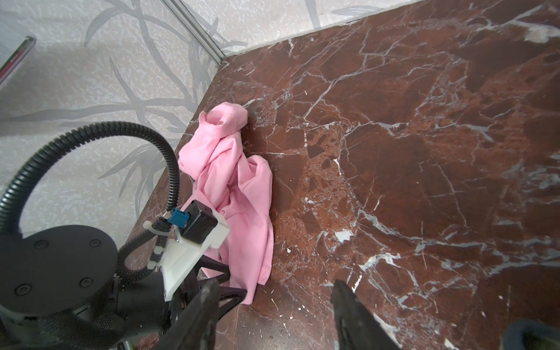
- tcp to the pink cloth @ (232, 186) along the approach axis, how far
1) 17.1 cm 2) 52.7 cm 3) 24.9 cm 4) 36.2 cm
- 3
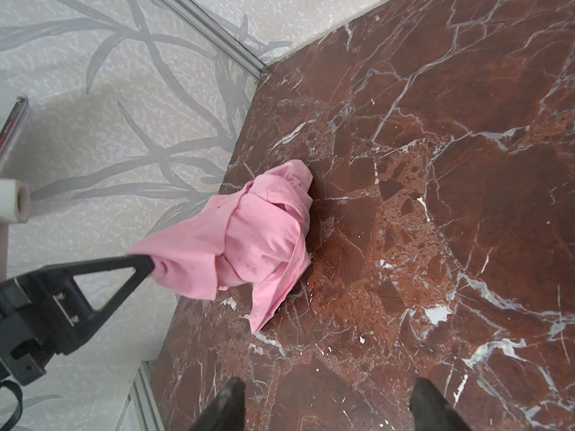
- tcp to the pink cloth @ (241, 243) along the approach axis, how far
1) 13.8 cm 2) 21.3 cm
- 2
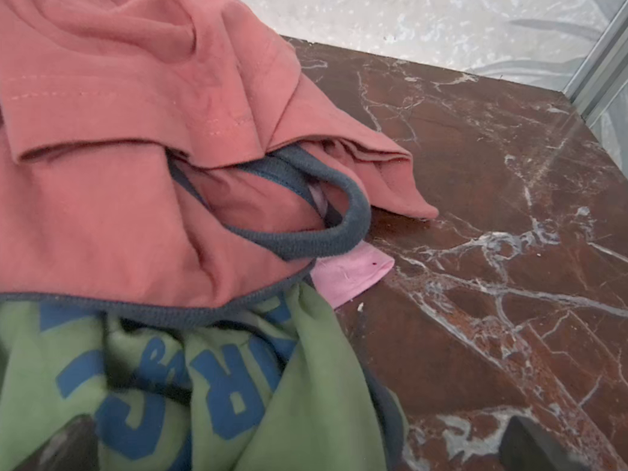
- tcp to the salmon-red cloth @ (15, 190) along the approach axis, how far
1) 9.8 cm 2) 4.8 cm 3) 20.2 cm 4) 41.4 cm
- 2
